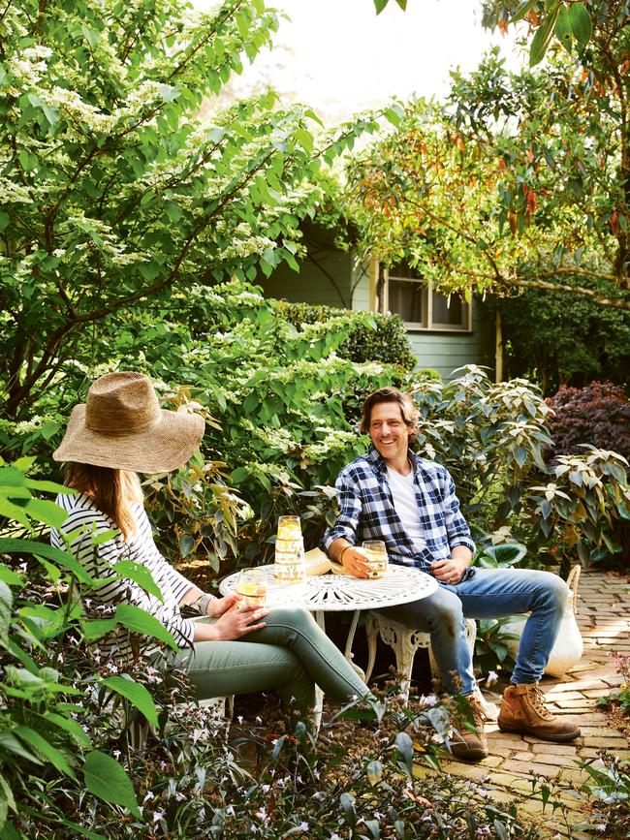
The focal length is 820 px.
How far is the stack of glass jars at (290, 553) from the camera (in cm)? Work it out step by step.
Edges: (290, 515), (290, 583)
Actual size ≈ 28.8 cm
Size in pixels = 583 − 515 = 68 px
Distance = focal length × actual size ÷ size in pixels = 820 × 28.8 ÷ 68 = 347.3 cm
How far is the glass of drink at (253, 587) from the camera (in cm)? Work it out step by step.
Edges: (253, 568), (253, 605)
Actual size ≈ 13.6 cm
Size in pixels = 605 − 568 = 37 px
Distance = focal length × actual size ÷ size in pixels = 820 × 13.6 ÷ 37 = 301.4 cm
